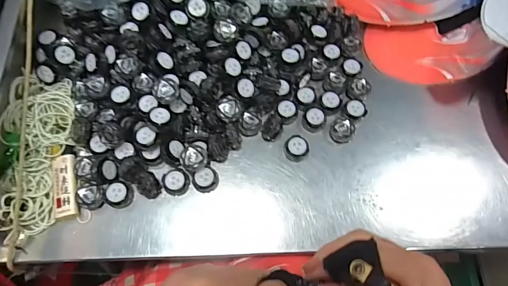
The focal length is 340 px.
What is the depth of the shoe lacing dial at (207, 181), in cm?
36.3
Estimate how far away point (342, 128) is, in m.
0.384
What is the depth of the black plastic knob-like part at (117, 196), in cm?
35.5
